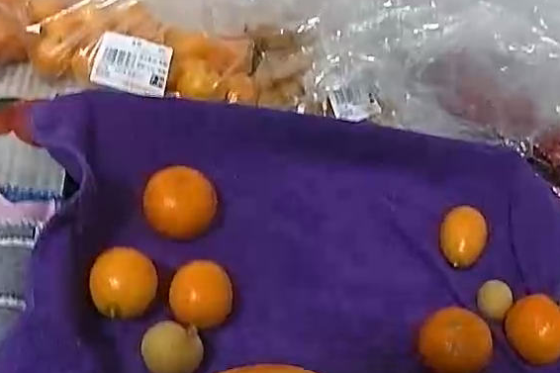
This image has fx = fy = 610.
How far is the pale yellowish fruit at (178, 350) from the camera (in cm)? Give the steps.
True span ~ 2.9 cm
Opposite edges: (140, 350), (204, 350)
Span in pixels = 204 - 140 = 64 px
Distance = focal length * true span / span in pixels = 610 * 2.9 / 64 = 27.6 cm
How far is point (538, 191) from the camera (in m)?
0.422
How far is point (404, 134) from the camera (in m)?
0.416
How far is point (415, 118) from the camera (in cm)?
43.8
